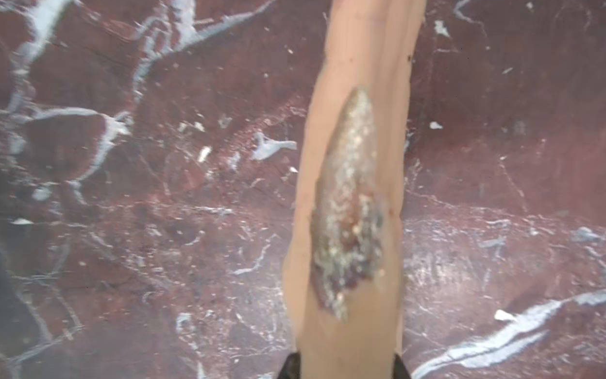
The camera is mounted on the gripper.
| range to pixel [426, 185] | 15.9 centimeters |
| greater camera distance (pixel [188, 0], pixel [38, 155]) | Pixel [38, 155] |
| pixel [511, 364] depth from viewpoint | 16.9 centimeters |
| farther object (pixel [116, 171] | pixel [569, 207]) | Pixel [116, 171] |
